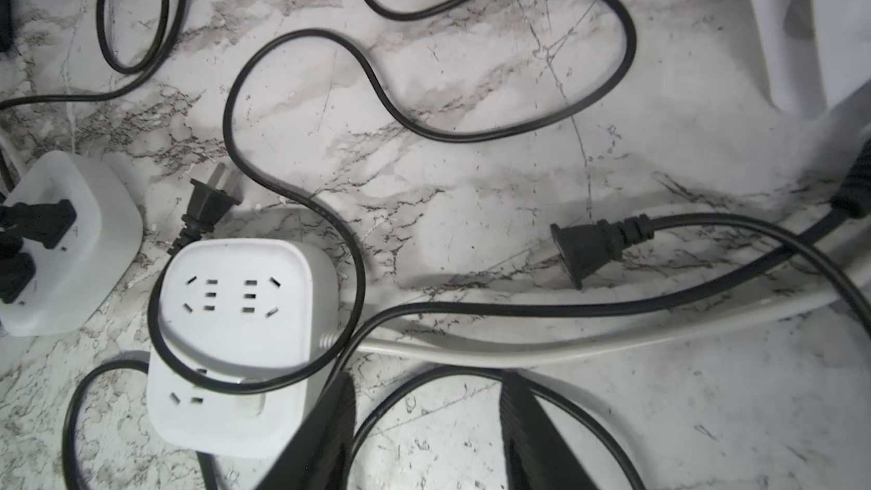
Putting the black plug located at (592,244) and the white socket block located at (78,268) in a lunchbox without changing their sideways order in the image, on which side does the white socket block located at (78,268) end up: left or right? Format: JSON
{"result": "left"}
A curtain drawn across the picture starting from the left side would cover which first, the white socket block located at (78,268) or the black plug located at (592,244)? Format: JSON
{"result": "the white socket block"}
